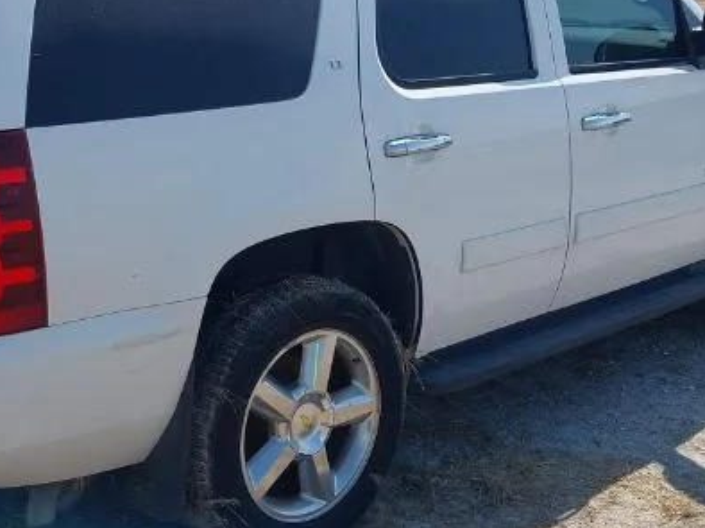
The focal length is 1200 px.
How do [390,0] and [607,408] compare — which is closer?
[390,0]

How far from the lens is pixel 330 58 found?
3.46 meters

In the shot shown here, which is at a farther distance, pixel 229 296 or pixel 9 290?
pixel 229 296

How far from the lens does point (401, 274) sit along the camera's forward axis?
381 cm

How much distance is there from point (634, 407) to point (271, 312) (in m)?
2.04

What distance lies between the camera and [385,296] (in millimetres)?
3894

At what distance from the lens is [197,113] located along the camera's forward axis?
3.12m

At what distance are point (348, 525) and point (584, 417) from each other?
1.36 metres

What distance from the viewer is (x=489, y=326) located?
13.7ft

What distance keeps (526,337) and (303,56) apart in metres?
1.47

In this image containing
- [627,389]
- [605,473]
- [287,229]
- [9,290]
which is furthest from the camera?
[627,389]

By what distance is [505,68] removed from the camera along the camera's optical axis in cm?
405

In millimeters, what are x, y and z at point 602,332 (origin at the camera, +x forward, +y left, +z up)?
(4535, -923, -250)

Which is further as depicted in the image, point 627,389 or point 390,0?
point 627,389

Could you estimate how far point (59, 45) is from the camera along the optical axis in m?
2.89

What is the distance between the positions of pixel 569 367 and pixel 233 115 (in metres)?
2.53

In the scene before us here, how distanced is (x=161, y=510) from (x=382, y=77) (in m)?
1.41

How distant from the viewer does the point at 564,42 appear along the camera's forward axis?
4.26 meters

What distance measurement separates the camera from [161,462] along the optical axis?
331cm

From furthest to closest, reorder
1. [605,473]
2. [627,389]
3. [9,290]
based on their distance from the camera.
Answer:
[627,389] > [605,473] > [9,290]

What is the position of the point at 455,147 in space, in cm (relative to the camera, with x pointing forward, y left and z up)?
(376, -32, 36)

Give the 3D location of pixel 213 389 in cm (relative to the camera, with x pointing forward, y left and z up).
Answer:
(327, 38, -34)

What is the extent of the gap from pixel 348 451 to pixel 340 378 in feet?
0.74
